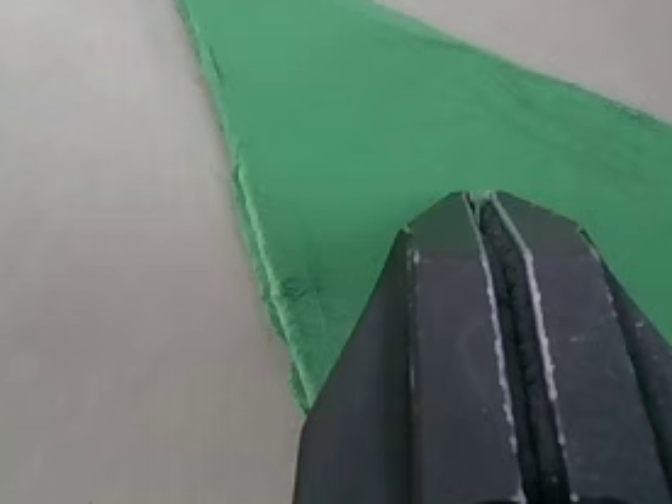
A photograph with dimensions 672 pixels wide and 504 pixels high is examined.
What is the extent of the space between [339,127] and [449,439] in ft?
0.20

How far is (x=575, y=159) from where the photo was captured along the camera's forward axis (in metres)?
0.11

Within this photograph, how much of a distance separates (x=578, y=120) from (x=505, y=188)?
1.4cm

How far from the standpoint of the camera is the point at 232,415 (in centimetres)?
10.4

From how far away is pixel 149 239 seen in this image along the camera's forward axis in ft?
0.37

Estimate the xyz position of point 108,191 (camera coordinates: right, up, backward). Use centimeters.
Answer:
(-2.7, 0.7, -11.6)

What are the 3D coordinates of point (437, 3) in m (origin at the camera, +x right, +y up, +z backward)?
(0.014, 0.034, -0.129)

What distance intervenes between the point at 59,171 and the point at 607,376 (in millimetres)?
76

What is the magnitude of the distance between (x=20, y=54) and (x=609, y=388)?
0.303ft

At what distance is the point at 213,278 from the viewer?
4.34 inches

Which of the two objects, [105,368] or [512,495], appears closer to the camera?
[512,495]

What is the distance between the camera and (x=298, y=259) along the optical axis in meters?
0.11

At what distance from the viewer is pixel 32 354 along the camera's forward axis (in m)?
0.11

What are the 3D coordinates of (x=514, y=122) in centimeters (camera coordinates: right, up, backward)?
(2.1, 1.5, -11.1)

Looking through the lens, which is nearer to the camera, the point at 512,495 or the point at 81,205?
the point at 512,495

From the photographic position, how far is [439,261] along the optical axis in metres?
0.07

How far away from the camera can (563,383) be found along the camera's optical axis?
0.07 m

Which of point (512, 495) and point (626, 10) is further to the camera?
point (626, 10)

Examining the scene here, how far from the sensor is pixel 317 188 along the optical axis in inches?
4.41

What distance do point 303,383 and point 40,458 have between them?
2.8cm
